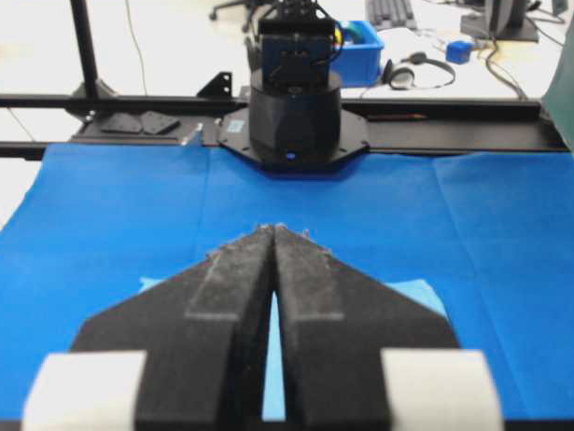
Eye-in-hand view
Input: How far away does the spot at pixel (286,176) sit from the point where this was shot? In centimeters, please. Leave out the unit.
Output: 68.0
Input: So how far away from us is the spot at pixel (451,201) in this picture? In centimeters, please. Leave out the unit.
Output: 64.6
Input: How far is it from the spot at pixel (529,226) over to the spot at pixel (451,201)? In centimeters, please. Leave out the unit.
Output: 8.2
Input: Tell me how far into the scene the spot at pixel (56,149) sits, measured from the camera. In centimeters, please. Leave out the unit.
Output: 73.1
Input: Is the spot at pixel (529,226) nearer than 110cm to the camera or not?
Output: Yes
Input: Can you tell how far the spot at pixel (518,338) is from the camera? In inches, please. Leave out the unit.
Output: 19.0
